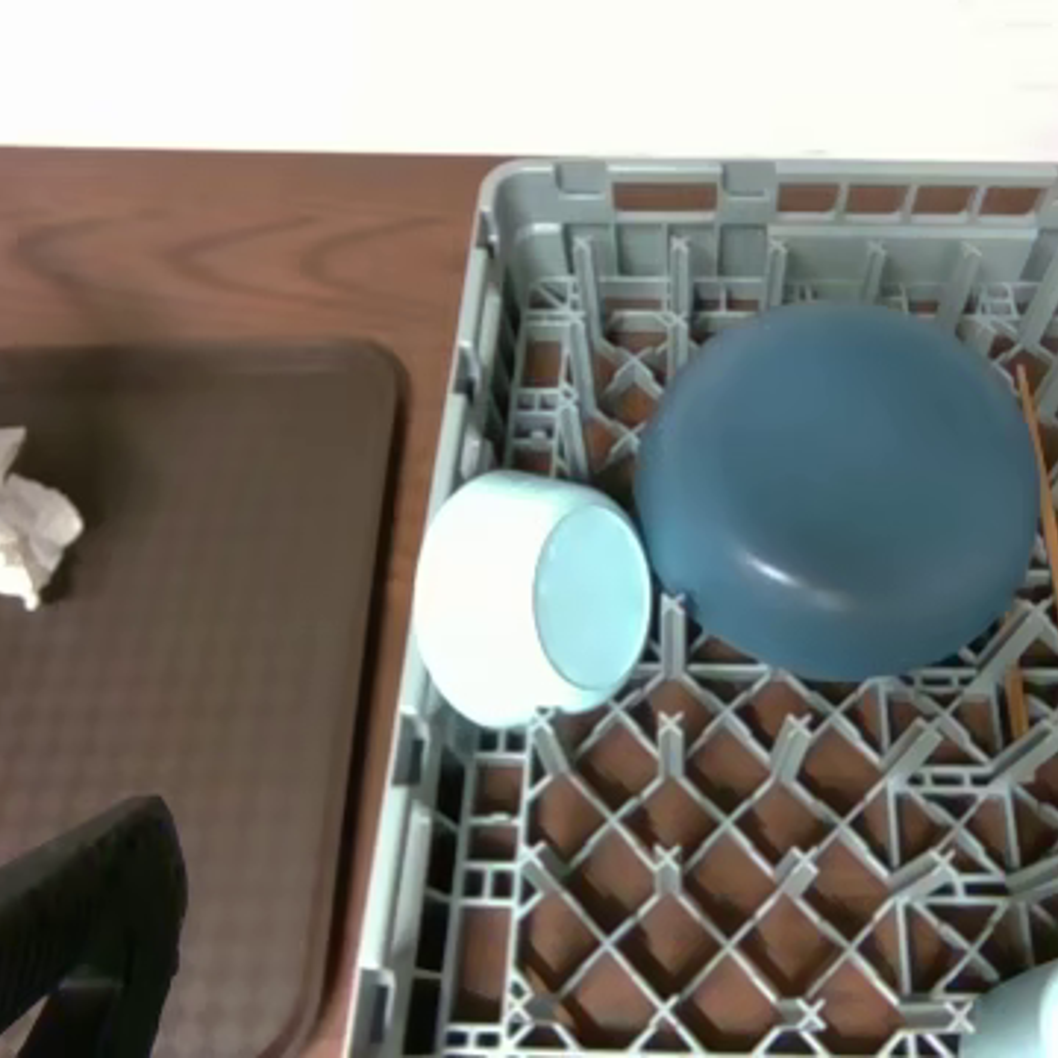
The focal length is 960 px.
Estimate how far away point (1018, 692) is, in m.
0.474
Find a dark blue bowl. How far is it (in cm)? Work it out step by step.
Position in the image: (836, 465)
Opposite edges: (652, 427), (1028, 552)
Apparent size = √((1028 - 652)² + (552 - 427)²) = 396 px
Actual size ≈ 18.3 cm
Distance from the camera = focal length · actual size / apparent size = 960 · 18.3 / 396 = 44.4 cm
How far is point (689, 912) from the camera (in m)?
0.439
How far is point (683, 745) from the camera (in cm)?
46.4
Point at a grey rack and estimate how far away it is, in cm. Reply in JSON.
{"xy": [745, 865], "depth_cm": 44.8}
